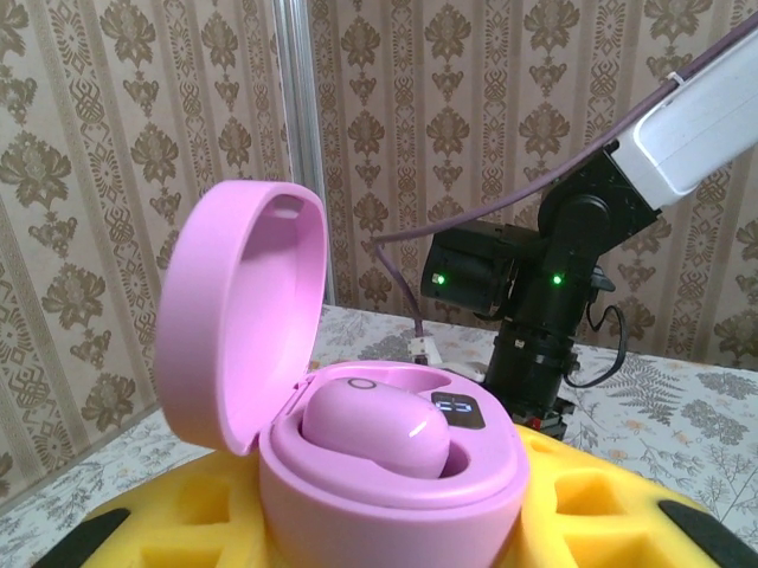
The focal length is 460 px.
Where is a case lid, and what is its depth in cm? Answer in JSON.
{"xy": [249, 336], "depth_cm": 8.4}
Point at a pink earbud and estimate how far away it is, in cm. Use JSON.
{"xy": [367, 419], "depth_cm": 6.0}
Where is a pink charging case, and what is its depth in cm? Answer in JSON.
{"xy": [340, 523], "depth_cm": 5.1}
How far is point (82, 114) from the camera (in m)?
0.486
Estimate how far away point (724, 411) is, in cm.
50.6
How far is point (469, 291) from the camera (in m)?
0.361
